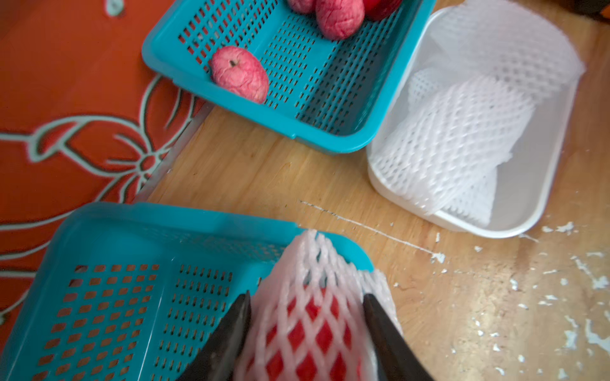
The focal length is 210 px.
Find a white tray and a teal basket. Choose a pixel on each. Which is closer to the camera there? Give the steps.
White tray: at (526, 173), depth ≈ 20.9 cm
Teal basket: at (333, 82), depth ≈ 31.5 cm
Compare the depths: 20.9 < 31.5
Answer: white tray
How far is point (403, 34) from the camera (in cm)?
22.0
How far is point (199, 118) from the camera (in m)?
0.336
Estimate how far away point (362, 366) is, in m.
0.066
